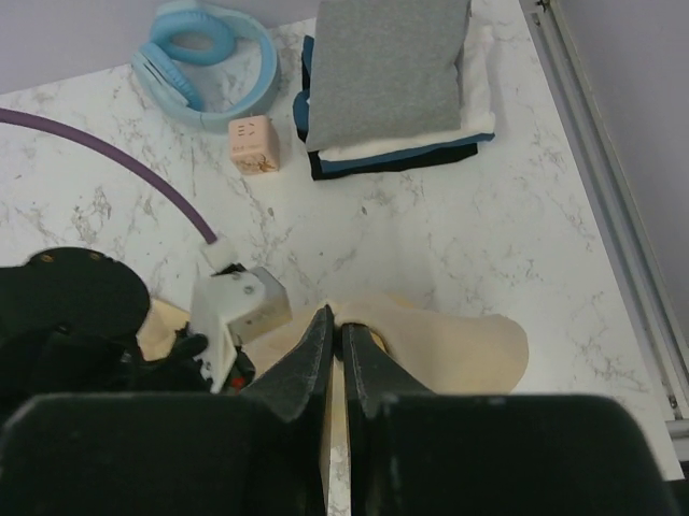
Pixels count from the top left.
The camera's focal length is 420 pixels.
**Next: point x=342, y=464 or point x=81, y=238, which is closer to the camera?
A. point x=342, y=464
B. point x=81, y=238**
A

**Next: point x=483, y=273 or point x=291, y=149, which is closer to the camera?
A. point x=483, y=273
B. point x=291, y=149**
A

**Check whether the distance from the camera to point x=351, y=218 exceeds 100 centimetres.
A. No
B. Yes**
A

